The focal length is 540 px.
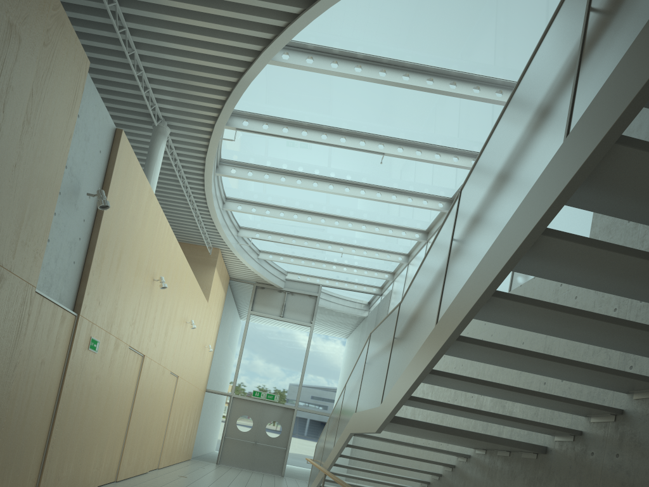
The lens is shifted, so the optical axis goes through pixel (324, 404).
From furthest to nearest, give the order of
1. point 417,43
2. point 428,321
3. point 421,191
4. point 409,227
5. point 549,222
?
point 409,227, point 421,191, point 417,43, point 428,321, point 549,222

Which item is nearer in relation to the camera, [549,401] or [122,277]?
[549,401]

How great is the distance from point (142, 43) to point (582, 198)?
235 inches

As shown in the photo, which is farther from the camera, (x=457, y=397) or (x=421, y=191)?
(x=421, y=191)

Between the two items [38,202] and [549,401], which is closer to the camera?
[549,401]

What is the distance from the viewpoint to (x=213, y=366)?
1637cm

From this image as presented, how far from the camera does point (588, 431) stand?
433 centimetres

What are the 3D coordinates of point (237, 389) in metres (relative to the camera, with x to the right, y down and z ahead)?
(-2.64, -0.46, 16.41)

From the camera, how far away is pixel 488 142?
328 cm

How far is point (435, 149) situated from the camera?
332 inches

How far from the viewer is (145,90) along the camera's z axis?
681cm

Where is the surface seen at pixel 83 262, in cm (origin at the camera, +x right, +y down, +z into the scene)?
(-253, -149, 567)

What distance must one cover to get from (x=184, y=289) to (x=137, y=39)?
487cm

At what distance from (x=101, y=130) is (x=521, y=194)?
4645 millimetres

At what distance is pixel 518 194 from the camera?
2.60m

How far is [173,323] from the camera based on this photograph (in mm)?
10087

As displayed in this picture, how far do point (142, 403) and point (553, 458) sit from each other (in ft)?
21.8

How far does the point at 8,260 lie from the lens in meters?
4.09

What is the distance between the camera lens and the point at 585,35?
2213mm

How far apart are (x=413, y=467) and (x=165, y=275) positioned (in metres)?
5.23

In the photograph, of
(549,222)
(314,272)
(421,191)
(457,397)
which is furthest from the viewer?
(314,272)

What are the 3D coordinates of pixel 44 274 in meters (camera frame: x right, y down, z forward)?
(-2.53, -1.18, 4.86)

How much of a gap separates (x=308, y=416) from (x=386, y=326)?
36.6ft
